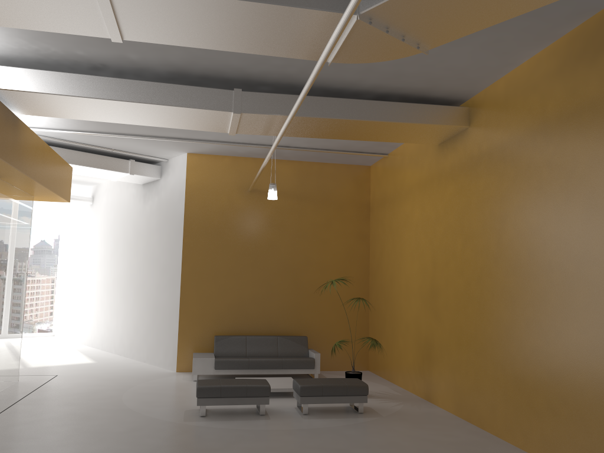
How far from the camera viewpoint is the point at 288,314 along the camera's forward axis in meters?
11.1

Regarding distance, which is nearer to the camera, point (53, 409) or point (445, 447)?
point (445, 447)

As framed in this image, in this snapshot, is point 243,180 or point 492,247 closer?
point 492,247

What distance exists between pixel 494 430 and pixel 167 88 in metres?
5.94

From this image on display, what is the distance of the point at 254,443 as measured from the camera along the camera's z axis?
19.5 feet

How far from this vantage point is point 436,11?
4.39m

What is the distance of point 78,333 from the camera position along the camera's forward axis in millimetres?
14922

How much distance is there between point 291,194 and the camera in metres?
11.3

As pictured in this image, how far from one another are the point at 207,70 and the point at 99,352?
357 inches

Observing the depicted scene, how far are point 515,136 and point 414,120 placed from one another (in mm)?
1440

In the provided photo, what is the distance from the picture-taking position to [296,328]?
36.3ft

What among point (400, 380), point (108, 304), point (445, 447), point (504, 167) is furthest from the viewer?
point (108, 304)

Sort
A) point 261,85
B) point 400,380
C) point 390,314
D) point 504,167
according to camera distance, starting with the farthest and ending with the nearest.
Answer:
1. point 390,314
2. point 400,380
3. point 261,85
4. point 504,167

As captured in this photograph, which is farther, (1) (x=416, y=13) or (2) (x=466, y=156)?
(2) (x=466, y=156)

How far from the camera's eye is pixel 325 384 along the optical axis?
739 centimetres

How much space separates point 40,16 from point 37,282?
13.6 meters

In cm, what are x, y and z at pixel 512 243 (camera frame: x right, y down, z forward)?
(254, 20, 631)

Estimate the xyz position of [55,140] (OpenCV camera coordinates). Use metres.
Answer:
(-4.77, -1.67, 10.10)

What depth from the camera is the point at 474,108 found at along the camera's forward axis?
7339 millimetres

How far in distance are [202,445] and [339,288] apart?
19.5 ft

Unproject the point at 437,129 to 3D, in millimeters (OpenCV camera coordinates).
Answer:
(1966, -1403, 7565)

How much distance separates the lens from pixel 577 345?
515cm

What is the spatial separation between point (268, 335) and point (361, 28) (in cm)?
722
